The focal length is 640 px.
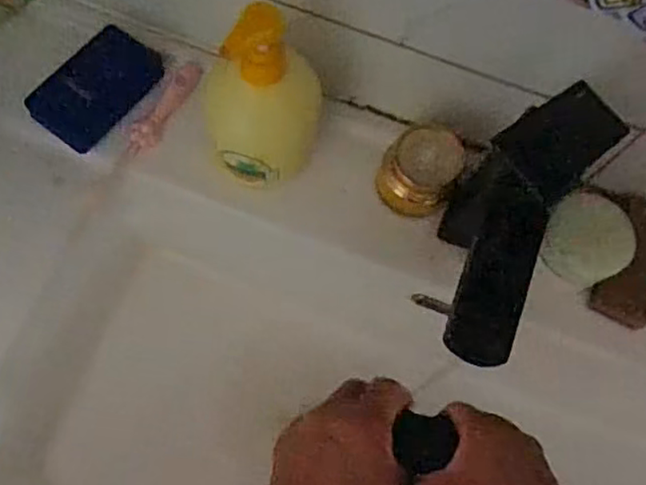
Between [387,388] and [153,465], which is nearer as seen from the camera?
[387,388]

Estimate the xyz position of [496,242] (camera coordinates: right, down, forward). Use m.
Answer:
(0.105, 0.000, 0.400)

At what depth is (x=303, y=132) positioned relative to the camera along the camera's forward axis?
0.488m

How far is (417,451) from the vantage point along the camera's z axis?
0.409 meters

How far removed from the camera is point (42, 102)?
19.82 inches

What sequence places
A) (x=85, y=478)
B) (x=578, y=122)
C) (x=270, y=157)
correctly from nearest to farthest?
(x=578, y=122) → (x=270, y=157) → (x=85, y=478)

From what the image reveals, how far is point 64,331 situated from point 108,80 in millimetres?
212

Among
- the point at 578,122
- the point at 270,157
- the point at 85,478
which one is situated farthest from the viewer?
the point at 85,478

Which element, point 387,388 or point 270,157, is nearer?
point 387,388

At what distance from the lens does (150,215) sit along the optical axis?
550 millimetres

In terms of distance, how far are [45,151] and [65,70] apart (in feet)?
0.245

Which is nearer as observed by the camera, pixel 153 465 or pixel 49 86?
pixel 49 86

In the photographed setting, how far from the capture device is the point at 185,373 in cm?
61.7

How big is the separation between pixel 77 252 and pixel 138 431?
19.4cm

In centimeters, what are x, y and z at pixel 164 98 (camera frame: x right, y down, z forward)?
(-13.3, -12.1, 52.9)

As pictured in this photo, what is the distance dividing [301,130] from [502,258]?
0.587 feet

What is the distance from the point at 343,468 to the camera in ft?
1.290

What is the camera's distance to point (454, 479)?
1.296 feet

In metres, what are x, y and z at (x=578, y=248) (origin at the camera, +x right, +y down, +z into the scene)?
(0.197, 0.005, 0.511)

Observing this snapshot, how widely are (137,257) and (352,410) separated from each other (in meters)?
0.251

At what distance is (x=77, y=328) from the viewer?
1.753 feet

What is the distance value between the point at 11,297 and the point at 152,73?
8.45 inches

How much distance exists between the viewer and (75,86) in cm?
51.4
